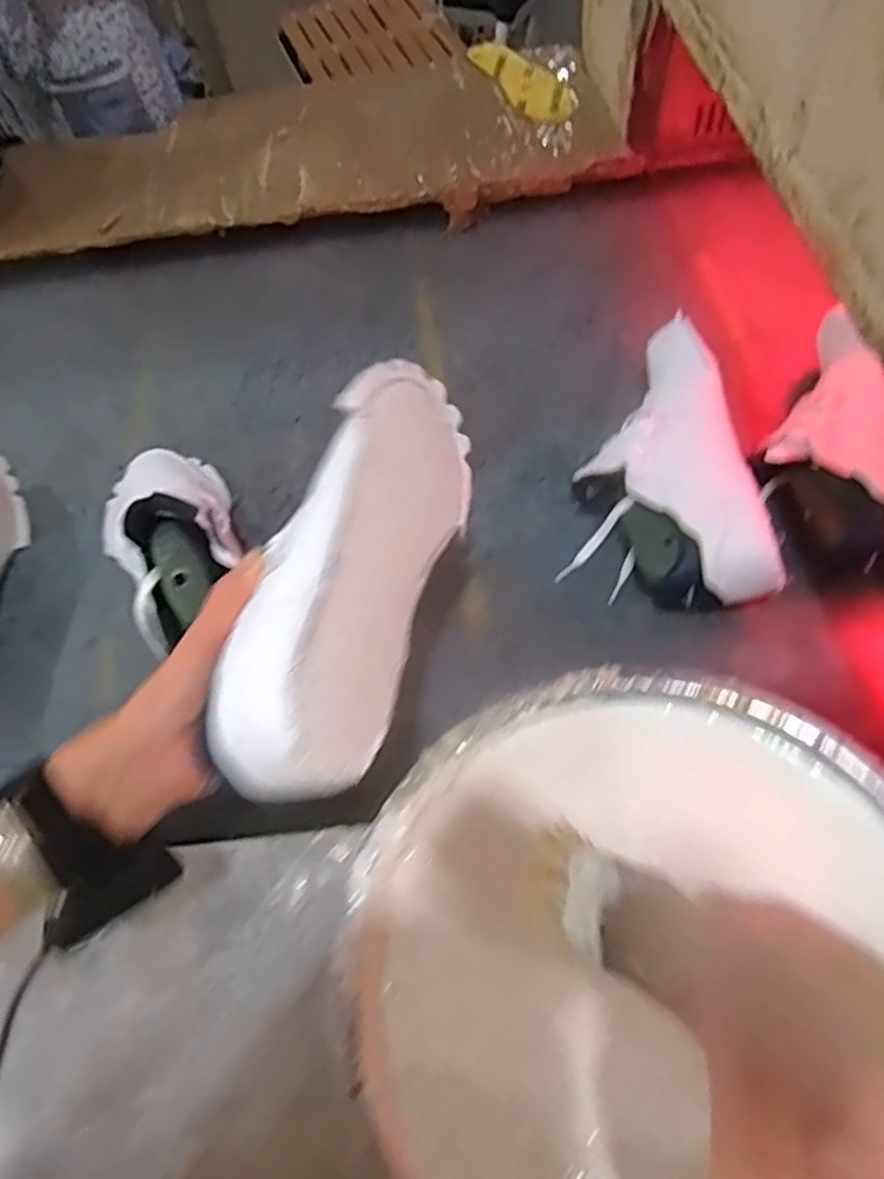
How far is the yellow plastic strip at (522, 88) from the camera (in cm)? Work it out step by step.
Edges: (470, 47), (571, 116)
Physical size ≈ 17.1 cm
Size in the image = sqrt((571 - 470)^2 + (116 - 47)^2) = 122 px
Focal length ≈ 730 px
Depth = focal length * physical size / size in the image = 730 * 17.1 / 122 = 102.3 cm
